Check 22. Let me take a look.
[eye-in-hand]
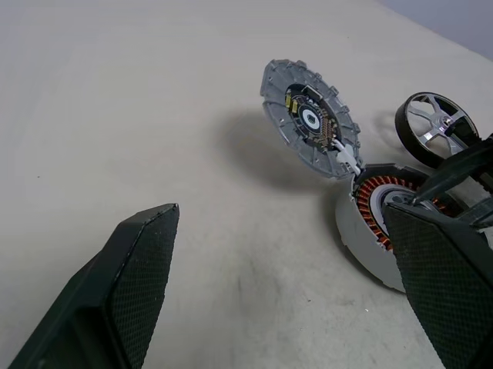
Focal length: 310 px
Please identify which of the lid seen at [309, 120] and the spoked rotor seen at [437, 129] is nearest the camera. The lid.
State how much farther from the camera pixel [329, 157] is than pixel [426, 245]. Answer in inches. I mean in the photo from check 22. Around 3.0 in.
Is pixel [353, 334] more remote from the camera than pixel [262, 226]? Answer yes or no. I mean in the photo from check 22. No.
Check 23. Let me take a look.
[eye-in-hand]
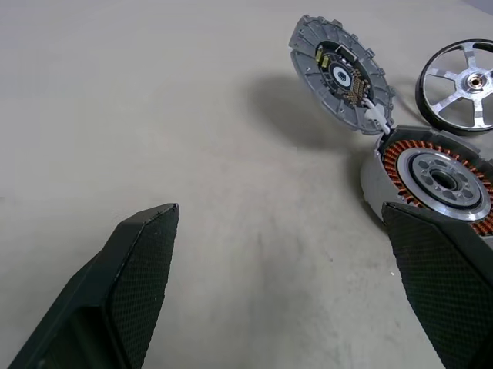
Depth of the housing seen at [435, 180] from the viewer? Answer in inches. Around 6.3 in.
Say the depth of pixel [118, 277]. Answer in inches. Around 2.4 in.
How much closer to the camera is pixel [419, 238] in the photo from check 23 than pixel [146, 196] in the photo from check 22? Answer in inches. 2.7 in.
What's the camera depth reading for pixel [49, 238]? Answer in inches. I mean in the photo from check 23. Around 4.3 in.
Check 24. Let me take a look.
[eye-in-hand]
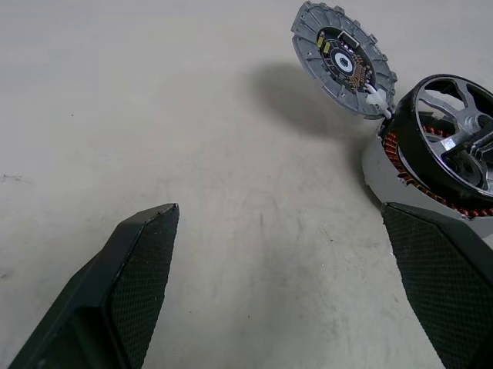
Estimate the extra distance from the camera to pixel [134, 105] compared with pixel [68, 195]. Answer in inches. Around 1.4 in.
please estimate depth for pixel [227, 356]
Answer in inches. Around 4.0 in.
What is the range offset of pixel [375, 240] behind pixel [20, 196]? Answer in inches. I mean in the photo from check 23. Around 1.1 in.
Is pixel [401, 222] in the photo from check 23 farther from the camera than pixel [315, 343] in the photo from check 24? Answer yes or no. No.
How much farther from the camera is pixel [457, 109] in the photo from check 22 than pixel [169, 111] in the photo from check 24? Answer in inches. 3.0 in.
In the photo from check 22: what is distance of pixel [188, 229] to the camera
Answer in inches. Around 5.6 in.
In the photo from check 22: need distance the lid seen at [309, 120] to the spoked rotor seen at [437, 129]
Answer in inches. Around 5.4 in.
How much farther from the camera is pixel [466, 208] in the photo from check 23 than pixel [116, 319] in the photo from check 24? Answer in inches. 3.3 in.
